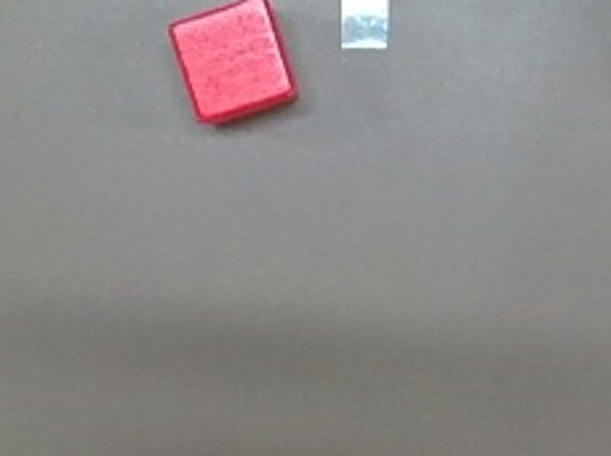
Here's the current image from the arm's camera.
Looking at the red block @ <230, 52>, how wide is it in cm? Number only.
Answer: 5
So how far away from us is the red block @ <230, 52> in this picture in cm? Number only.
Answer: 50
